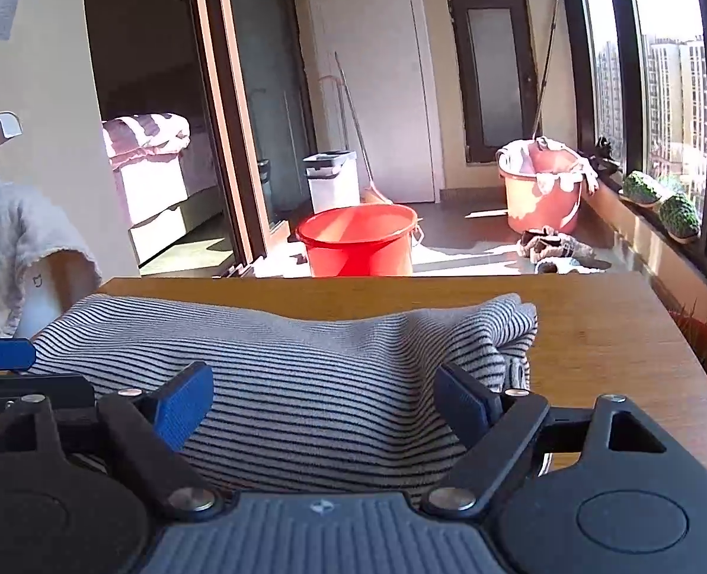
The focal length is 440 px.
Q: Roughly how much farther back than pixel (622, 330) is pixel (511, 3)? Give it in cm.
A: approx. 160.9 cm
Q: Which is farther out, pixel (643, 223) or pixel (52, 104)?
A: pixel (643, 223)
Q: Going by depth from the camera, is pixel (524, 422) the nearer one relative to pixel (109, 185)? Reply YES or NO.
A: YES
Q: Pixel (467, 260) is how far from the camera? Give it in cm.
A: approx. 167.1 cm
Q: Taking depth into account, what's the distance between pixel (511, 3) and pixel (643, 223)? Give it in cm.
A: approx. 141.7 cm
